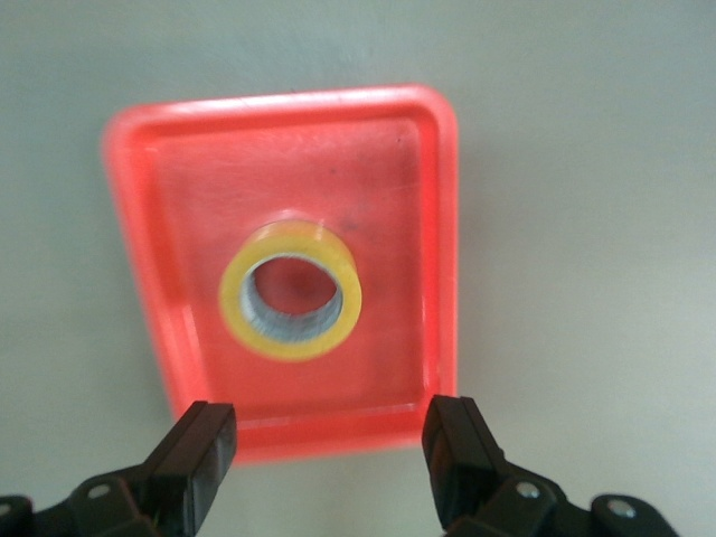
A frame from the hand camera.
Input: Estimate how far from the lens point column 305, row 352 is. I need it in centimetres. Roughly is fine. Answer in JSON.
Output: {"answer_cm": 37}
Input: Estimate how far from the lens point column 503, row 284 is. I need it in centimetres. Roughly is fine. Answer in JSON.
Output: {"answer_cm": 41}
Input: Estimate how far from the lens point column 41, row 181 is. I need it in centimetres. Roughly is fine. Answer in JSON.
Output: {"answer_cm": 35}
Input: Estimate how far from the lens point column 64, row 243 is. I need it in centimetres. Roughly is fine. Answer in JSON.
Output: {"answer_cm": 37}
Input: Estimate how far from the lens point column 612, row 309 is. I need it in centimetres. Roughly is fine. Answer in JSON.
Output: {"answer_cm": 43}
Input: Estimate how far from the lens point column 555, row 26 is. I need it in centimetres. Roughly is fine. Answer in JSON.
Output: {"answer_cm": 34}
